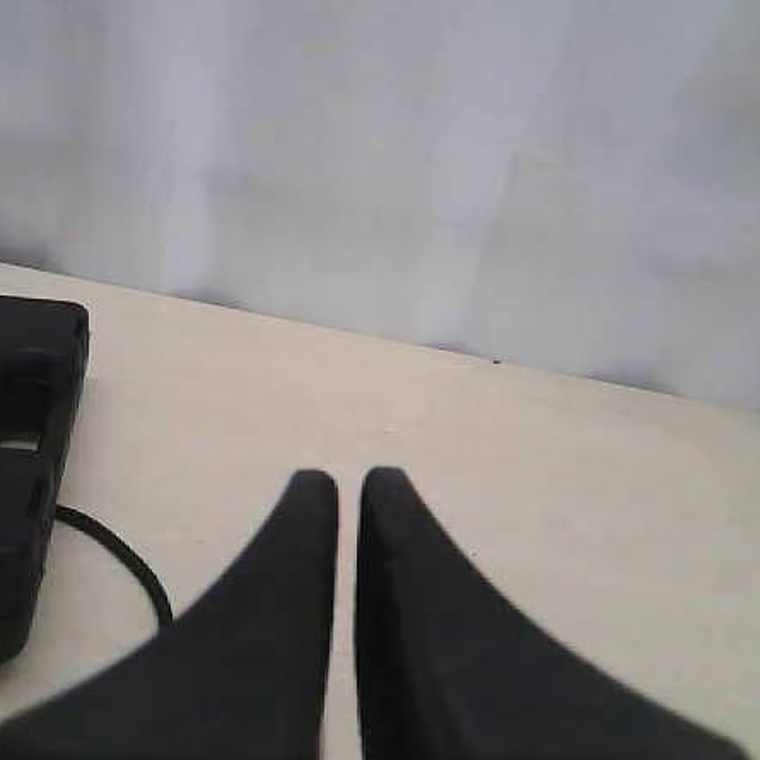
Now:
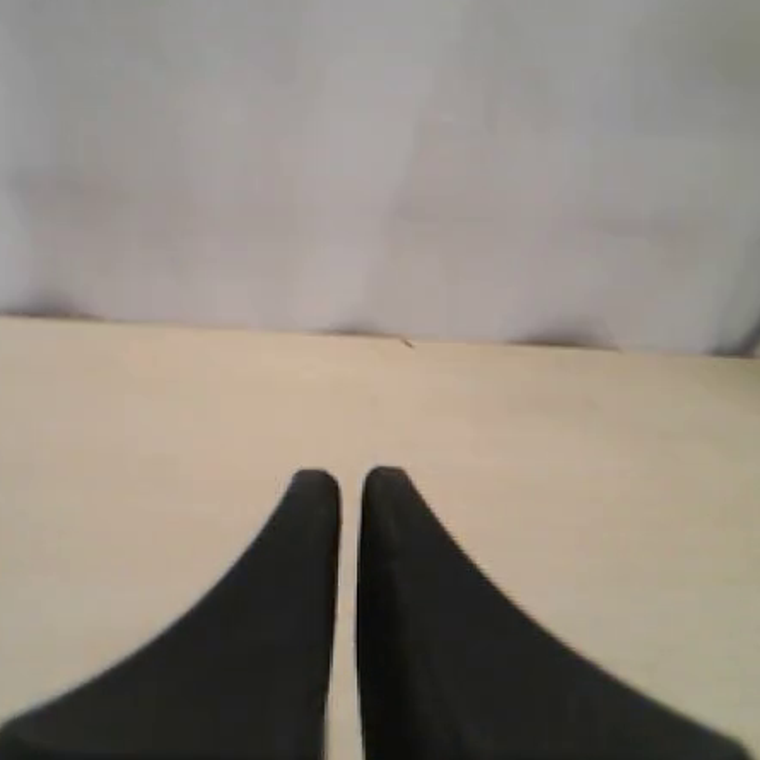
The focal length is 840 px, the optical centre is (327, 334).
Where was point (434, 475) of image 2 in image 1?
[516, 435]
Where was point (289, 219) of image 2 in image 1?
[414, 231]
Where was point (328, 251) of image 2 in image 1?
[440, 266]
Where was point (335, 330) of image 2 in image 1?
[436, 347]
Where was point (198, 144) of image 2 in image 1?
[357, 157]
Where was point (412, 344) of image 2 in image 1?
[500, 363]
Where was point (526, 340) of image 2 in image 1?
[603, 378]
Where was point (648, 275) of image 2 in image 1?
[704, 321]
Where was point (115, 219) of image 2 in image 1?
[282, 218]
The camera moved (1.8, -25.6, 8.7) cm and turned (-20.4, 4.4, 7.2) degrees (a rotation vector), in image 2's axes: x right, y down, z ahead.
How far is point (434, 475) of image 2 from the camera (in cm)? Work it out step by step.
Same point in image 1: (516, 435)
Lens distortion: small
Corrected for the turn = (516, 435) rotated by (20.4, -4.4, -7.2) degrees = (445, 112)
Parallax in y = 112 − 475 = -363 px
Pixels from centre = 112 − 334 = -222 px
Depth = (focal length × move down − pixels from centre × move ahead) / parallax = (840 × (-25.6) − (-222) × 8.7) / (-363) = (-21504 − (-1931.4)) / (-363) = -19572.6 / (-363) = 53.9 cm
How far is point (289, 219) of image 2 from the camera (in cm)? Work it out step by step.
Same point in image 1: (414, 231)
Lens distortion: small
Corrected for the turn = (414, 231) rotated by (20.4, -4.4, -7.2) degrees = (320, -107)
Parallax in y = -107 − 219 = -326 px
Pixels from centre = -107 − 334 = -441 px
Depth = (focal length × move down − pixels from centre × move ahead) / parallax = (840 × (-25.6) − (-441) × 8.7) / (-326) = (-21504 − (-3836.7)) / (-326) = -17667.3 / (-326) = 54.2 cm
